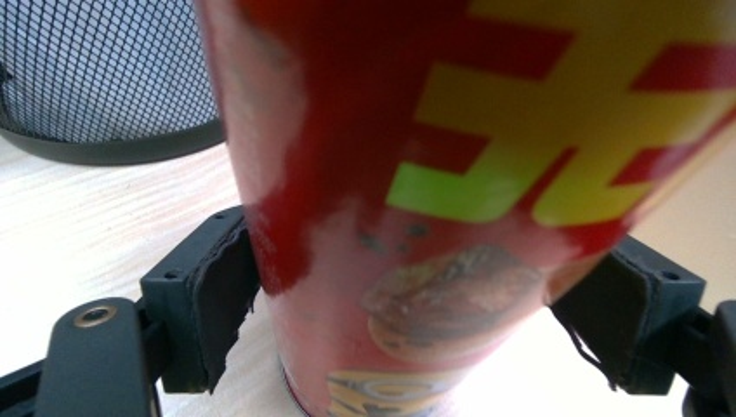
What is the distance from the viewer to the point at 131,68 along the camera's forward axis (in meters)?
0.169

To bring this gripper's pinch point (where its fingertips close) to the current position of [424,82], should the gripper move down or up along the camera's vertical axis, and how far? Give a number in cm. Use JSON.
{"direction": "up", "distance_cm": 1.9}

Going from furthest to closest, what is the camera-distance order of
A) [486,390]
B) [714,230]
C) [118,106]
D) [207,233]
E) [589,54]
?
[714,230] → [118,106] → [486,390] → [207,233] → [589,54]

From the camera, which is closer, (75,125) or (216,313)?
(216,313)

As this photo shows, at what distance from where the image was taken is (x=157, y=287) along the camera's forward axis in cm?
6.5

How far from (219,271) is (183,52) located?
147mm

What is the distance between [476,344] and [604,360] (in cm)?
3.1

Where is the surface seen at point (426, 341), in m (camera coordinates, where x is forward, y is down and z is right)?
(0.064, 0.022, 0.010)

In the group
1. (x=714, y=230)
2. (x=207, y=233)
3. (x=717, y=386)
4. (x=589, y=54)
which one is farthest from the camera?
(x=714, y=230)

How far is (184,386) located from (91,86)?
0.167 m

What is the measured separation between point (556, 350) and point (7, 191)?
10.76 inches

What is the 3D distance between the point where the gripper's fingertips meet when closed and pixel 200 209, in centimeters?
12.4

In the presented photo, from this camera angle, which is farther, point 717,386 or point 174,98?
point 174,98

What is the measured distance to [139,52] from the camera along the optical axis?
6.65 inches

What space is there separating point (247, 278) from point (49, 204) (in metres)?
0.168

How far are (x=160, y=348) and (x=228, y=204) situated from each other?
138 mm

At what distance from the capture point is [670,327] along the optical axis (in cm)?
6.8

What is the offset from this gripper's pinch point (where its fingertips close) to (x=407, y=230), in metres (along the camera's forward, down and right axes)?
(-0.067, -0.005, -0.005)

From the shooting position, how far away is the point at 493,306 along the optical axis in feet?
0.192

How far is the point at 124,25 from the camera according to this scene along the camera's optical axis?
158mm

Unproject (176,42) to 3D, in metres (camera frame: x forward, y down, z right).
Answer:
(0.173, -0.077, -0.089)

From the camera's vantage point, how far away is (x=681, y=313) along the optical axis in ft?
0.220

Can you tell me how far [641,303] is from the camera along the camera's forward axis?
0.068 metres

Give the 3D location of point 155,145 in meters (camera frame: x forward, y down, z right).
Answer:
(0.205, -0.035, -0.117)

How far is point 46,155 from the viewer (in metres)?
0.204

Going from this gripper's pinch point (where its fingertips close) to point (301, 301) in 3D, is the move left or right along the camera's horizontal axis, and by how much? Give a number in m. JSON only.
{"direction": "left", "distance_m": 0.021}

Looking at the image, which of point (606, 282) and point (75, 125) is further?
point (75, 125)
